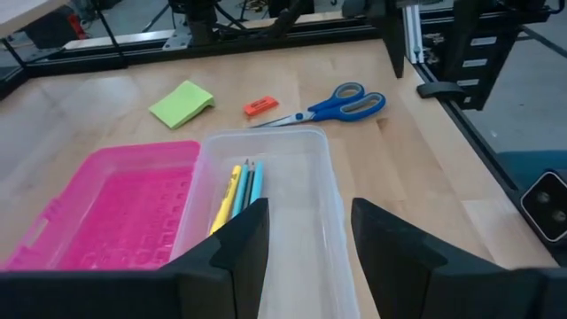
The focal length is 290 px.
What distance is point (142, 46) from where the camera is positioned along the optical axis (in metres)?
0.59

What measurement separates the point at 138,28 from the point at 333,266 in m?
3.80

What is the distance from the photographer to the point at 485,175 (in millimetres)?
286

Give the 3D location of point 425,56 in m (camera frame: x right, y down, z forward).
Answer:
(0.282, -0.213, 0.573)

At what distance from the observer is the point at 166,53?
55.3cm

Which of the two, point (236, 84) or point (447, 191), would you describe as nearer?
point (447, 191)

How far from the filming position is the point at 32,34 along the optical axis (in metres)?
2.92

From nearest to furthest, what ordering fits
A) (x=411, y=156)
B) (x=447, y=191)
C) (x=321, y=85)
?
(x=447, y=191)
(x=411, y=156)
(x=321, y=85)

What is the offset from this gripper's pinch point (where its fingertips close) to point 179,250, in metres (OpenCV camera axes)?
(-0.095, 0.051, 0.117)

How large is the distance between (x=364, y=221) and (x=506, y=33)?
641mm

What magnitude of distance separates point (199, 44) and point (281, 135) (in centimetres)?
35.3

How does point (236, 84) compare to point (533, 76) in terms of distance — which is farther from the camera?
point (533, 76)

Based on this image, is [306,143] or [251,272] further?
[306,143]

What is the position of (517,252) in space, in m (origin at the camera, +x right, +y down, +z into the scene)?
(0.185, 0.073, 0.226)

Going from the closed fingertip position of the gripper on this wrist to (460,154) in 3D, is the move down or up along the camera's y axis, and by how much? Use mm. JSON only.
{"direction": "up", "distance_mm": 27}

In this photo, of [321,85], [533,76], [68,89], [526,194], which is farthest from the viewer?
[533,76]

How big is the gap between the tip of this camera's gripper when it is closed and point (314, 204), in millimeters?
173

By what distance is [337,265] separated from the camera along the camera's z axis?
22.8cm

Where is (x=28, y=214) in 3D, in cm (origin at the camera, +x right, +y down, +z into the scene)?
(-27.9, 5.8, 30.8)

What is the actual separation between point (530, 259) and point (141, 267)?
1.039ft

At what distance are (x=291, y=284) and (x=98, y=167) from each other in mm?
254

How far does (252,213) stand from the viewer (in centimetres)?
9.1

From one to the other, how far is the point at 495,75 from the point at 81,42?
92.4 cm

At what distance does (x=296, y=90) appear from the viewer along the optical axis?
0.44m

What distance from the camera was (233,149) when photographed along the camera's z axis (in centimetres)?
32.1

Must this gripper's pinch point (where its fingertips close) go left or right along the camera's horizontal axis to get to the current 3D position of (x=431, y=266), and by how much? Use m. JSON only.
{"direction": "right", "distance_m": 0.020}

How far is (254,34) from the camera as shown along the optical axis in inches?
22.14
